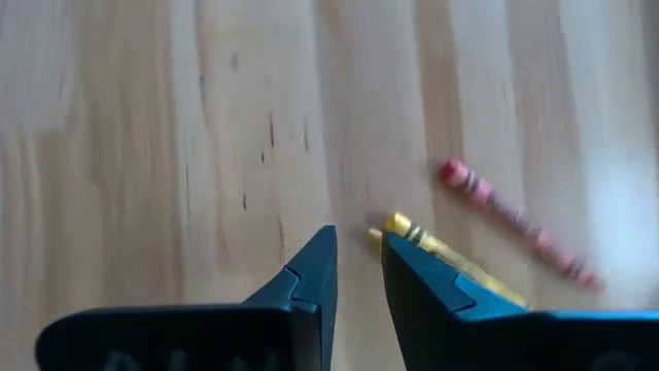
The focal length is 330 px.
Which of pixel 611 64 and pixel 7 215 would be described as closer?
pixel 7 215

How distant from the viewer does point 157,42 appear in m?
0.130

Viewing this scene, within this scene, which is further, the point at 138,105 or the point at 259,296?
the point at 138,105

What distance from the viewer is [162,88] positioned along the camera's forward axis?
130 mm

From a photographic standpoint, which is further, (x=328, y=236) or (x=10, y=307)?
(x=10, y=307)

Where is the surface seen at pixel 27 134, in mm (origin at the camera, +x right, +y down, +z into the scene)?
(-114, -19, 122)

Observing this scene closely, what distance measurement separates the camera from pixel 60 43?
12.5cm

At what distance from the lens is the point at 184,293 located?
5.05 inches

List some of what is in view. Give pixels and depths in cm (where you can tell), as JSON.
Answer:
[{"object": "red crayon", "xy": [515, 221], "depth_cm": 14.9}, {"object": "yellow crayon", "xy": [453, 262]}]

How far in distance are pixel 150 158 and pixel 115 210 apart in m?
0.024

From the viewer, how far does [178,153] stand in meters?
0.130

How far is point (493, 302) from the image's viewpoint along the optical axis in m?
0.063

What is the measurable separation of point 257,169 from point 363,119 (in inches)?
1.91

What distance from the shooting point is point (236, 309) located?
37mm

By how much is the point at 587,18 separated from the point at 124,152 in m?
0.214

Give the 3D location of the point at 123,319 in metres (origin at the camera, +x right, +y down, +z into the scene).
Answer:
(-0.023, 0.014, 0.036)

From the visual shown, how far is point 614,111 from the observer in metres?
0.158

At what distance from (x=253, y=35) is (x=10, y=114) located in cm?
9.4
